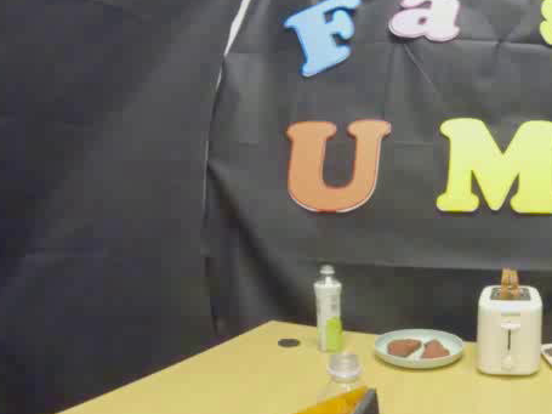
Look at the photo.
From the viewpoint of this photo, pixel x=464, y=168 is 98.2 cm away.
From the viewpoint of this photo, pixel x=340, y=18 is 123.2 cm away.
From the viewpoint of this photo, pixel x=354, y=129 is 115.7 cm away.
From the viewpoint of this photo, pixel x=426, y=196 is 102.4 cm away.
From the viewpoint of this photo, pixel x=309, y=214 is 118.7 cm away.
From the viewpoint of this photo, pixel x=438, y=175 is 101.4 cm away.
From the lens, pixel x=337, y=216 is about 114.4 cm away.
